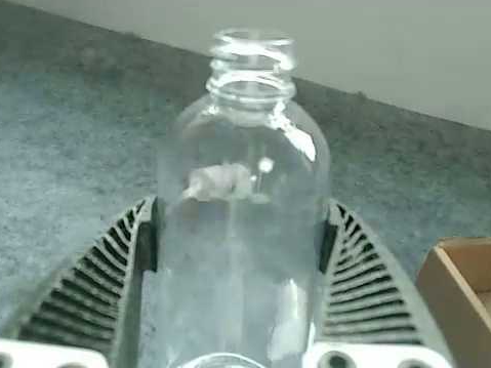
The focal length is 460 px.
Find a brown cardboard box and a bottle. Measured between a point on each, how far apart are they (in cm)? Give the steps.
Brown cardboard box: at (478, 341), depth: about 20.2 cm
Bottle: at (243, 157), depth: about 10.5 cm
Offset in the image plane: about 13.8 cm
Depth offset = 20.2 - 10.5 = 9.7 cm
Total distance = sqrt(offset in the image plane^2 + depth offset^2) = sqrt(13.8^2 + 9.7^2) = 16.9 cm
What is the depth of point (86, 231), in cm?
26.4
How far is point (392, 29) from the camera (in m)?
0.412
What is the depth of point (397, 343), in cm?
7.8
